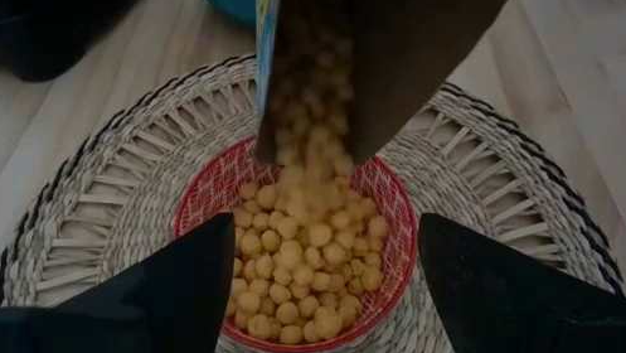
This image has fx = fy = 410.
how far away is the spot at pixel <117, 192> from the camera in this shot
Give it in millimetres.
roughly 285 mm
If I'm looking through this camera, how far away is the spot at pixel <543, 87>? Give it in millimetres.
roughly 350 mm
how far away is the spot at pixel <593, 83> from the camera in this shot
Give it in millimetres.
roughly 353 mm
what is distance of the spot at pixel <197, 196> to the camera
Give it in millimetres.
roughly 214 mm
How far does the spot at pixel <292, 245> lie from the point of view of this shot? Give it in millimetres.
roughly 203 mm
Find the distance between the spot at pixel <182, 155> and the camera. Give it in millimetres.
roughly 301 mm
